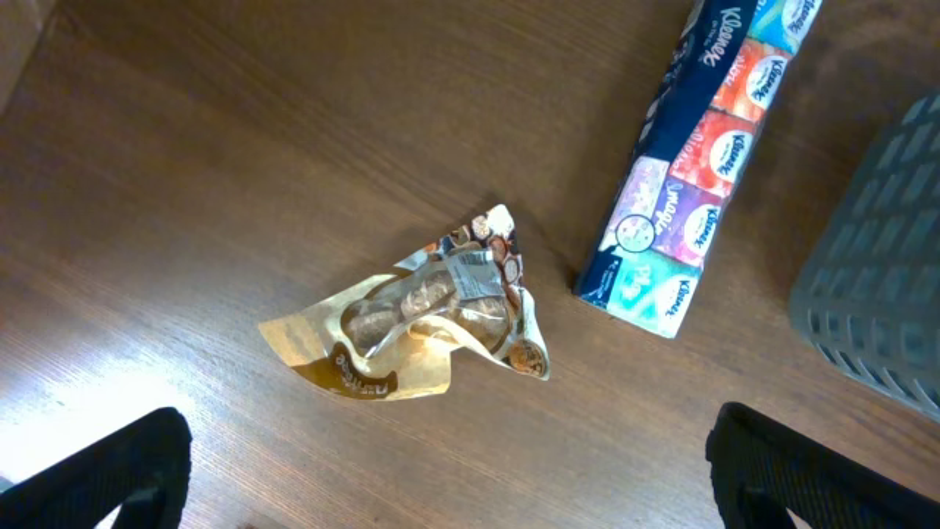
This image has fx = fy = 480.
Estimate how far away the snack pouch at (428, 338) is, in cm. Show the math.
Real span ≈ 16.4 cm
Endpoints: (327, 389), (526, 290)
Span in the image = √((526 − 327)² + (389 − 290)²) = 222 px
Depth = focal length × real span / span in the image = 480 × 16.4 / 222 = 35.5 cm
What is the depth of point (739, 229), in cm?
38.5
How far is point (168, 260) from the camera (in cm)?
41.2
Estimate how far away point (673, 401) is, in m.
0.39
